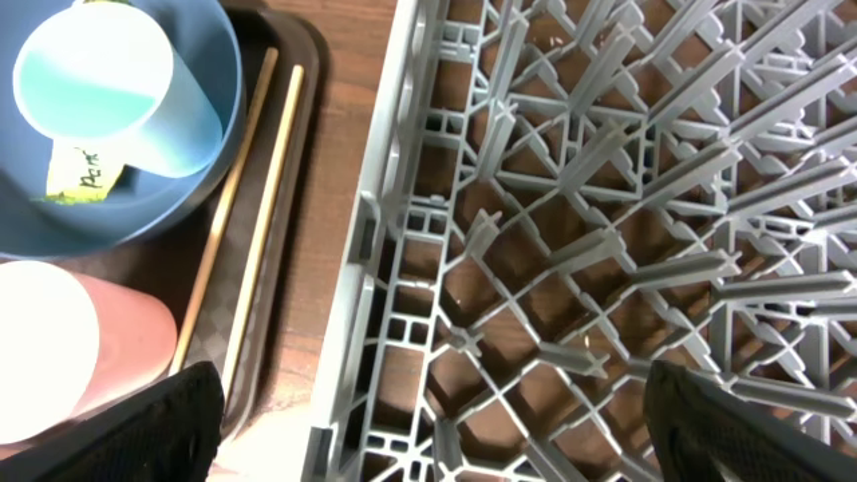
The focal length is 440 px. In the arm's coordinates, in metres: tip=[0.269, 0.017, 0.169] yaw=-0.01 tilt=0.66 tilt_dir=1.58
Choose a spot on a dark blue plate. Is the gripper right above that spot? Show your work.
Dark blue plate: pixel (48, 229)
Where the gripper would land: (428, 363)
Error right in the picture ≈ -0.240 m
Error up in the picture ≈ 0.079 m
Picture right, in the arm's axes = (cos(yaw), sin(yaw)) = (cos(-0.01), sin(-0.01)) = (1.000, -0.010)
Picture up, in the arm's axes = (-sin(yaw), cos(yaw)) = (0.010, 1.000)
Move = error right × picture right + error up × picture up = -0.240 × (1.000, -0.010) + 0.079 × (0.010, 1.000) = (-0.239, 0.081) m
New position = tip + move = (0.269, 0.017) + (-0.239, 0.081) = (0.030, 0.098) m
Distance to move = √((-0.239)² + 0.081²) = 0.252 m
Lined up (within 0.02 m)? 0.252 ≥ 0.02, so no
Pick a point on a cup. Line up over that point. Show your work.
Cup: pixel (111, 98)
Where the gripper would land: (428, 363)
Error right in the picture ≈ -0.192 m
Error up in the picture ≈ 0.153 m
Picture right, in the arm's axes = (cos(yaw), sin(yaw)) = (cos(-0.01), sin(-0.01)) = (1.000, -0.010)
Picture up, in the arm's axes = (-sin(yaw), cos(yaw)) = (0.010, 1.000)
Move = error right × picture right + error up × picture up = -0.192 × (1.000, -0.010) + 0.153 × (0.010, 1.000) = (-0.190, 0.155) m
New position = tip + move = (0.269, 0.017) + (-0.190, 0.155) = (0.079, 0.172) m
Distance to move = √((-0.190)² + 0.155²) = 0.245 m
Already lined up (within 0.02 m)? 0.245 ≥ 0.02, so no
